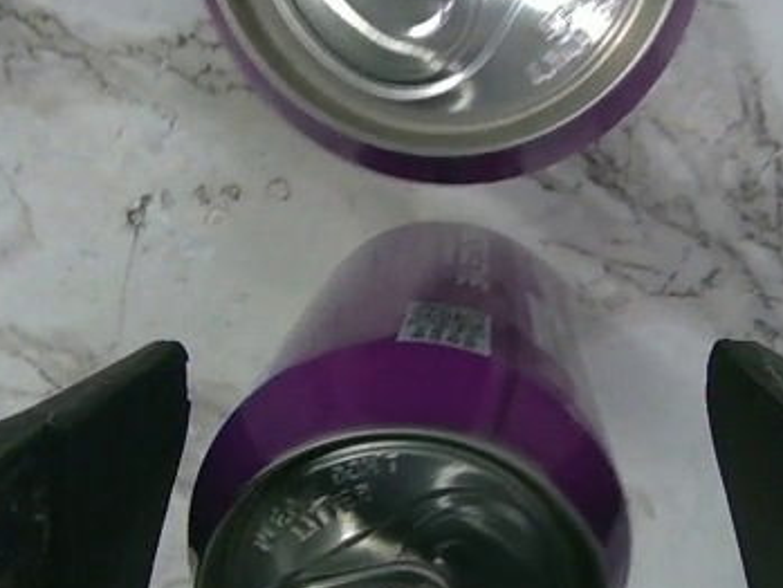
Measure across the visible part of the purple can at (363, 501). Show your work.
Real size ≈ 5.9 cm
Endpoints: (191, 501), (624, 501)
Apparent size = 624 − 191 = 433 px
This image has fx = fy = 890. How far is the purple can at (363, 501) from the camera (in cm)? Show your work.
Distance = focal length × real size / apparent size = 890 × 5.9 / 433 = 12.1 cm
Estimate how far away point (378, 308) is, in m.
0.14
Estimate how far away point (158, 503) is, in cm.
13.3
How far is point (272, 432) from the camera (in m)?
0.11
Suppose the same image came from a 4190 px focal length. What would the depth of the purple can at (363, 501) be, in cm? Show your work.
Distance = focal length × real size / apparent size = 4190 × 5.9 / 433 = 57.1 cm
